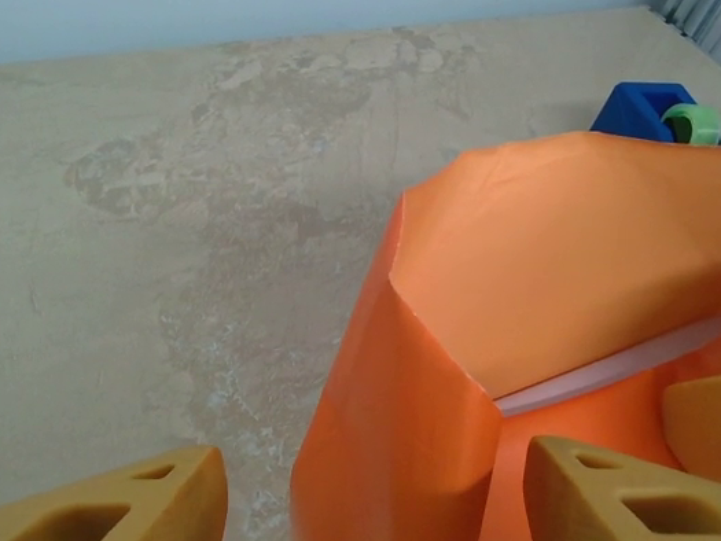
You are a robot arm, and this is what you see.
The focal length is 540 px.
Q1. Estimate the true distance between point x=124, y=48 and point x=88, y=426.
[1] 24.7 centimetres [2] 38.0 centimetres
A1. 2

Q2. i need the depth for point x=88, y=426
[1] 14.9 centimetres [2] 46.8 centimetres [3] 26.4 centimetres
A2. 3

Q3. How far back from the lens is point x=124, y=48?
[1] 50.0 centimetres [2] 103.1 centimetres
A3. 1

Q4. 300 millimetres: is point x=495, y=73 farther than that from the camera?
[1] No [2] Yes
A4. 2

